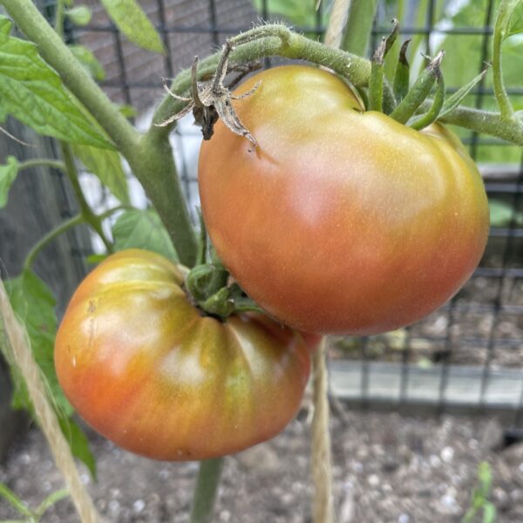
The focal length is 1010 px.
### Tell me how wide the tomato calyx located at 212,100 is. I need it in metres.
0.034

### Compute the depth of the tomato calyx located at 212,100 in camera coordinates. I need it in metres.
0.319

